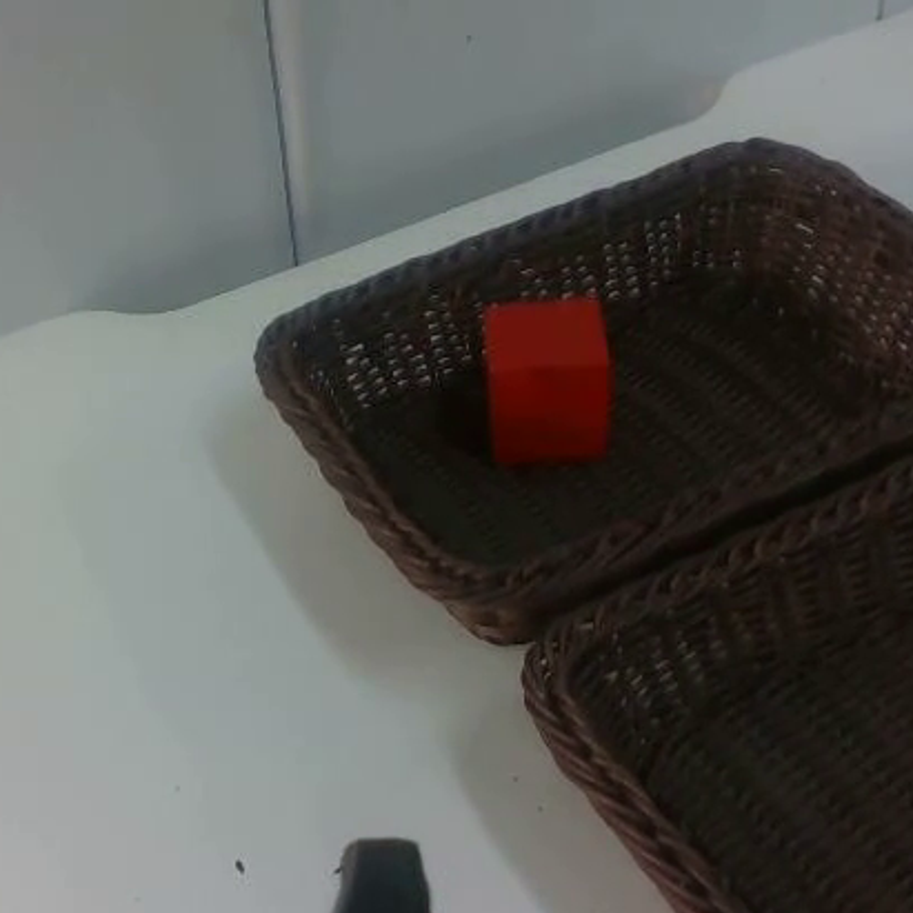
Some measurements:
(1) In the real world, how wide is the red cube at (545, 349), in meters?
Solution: 0.049 meters.
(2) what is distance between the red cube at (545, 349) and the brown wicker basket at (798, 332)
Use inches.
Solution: 5.9 inches.
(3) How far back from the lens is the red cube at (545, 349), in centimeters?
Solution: 56.2 centimeters.
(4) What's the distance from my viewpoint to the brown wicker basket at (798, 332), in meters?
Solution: 0.634 meters.
